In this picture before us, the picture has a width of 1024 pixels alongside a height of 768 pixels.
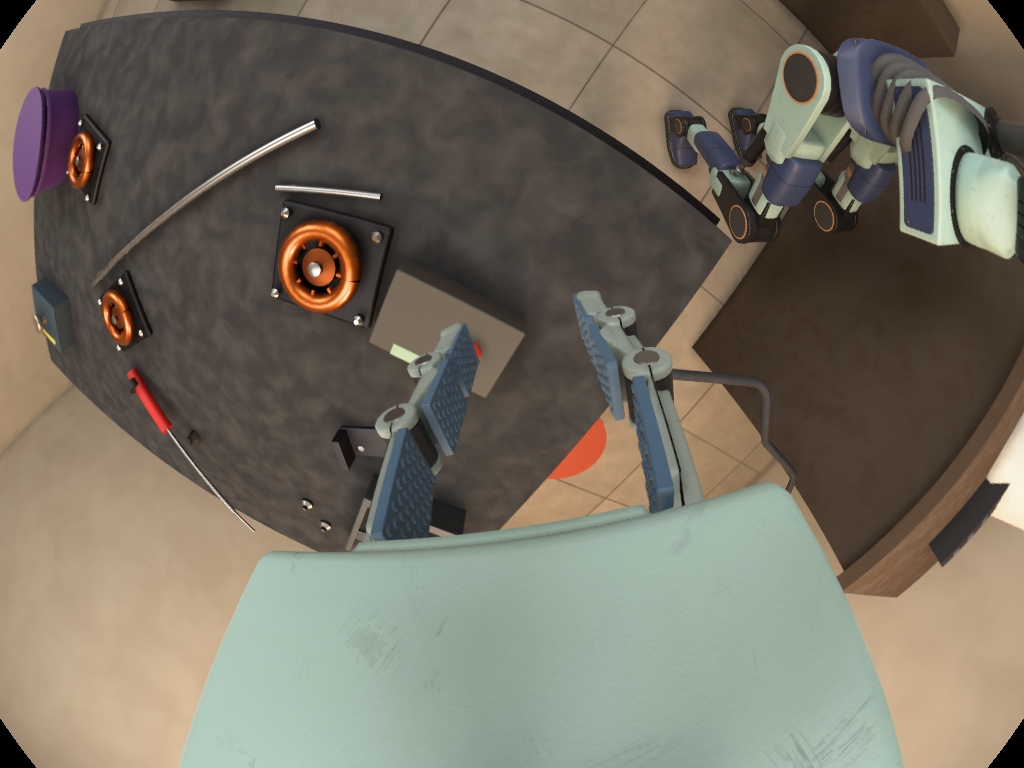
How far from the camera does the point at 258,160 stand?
0.334 meters

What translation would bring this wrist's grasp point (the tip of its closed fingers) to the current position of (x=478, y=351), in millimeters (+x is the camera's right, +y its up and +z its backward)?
(-43, 19, -239)

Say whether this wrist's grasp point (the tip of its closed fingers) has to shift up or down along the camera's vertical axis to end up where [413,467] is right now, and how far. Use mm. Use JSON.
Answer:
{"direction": "down", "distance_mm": 43}

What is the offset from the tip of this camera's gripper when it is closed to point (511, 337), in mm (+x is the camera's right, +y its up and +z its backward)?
(-6, 35, -240)

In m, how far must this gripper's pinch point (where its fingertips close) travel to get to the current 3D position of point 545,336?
0.298

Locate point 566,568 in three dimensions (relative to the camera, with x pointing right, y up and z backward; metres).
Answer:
(0.007, -0.023, -0.041)

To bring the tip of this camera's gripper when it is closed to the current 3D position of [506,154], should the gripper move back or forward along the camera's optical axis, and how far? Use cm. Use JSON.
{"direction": "forward", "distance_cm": 17.8}

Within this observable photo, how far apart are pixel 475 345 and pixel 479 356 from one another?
0.044 ft

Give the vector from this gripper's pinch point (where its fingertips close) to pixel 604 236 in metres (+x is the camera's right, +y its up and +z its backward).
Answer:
(0.101, 0.153, -0.223)

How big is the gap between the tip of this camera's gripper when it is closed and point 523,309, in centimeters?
28.4

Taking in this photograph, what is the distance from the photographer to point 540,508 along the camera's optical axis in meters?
1.704

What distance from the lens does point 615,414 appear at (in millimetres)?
124

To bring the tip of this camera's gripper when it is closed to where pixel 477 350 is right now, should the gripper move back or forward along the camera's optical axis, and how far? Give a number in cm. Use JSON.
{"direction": "forward", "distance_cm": 23.8}

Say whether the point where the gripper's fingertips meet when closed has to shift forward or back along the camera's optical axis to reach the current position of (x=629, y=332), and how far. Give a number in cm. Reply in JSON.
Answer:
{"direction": "back", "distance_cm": 3.1}

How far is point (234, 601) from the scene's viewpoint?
4.584ft

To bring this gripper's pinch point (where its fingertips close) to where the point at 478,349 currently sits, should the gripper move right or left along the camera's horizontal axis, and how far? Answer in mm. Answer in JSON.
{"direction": "left", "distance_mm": 43}

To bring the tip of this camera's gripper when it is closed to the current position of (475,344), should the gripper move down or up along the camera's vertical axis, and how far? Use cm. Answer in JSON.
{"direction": "up", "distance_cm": 2.7}

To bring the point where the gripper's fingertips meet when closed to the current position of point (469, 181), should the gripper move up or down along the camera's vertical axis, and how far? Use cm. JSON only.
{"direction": "up", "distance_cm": 20.7}
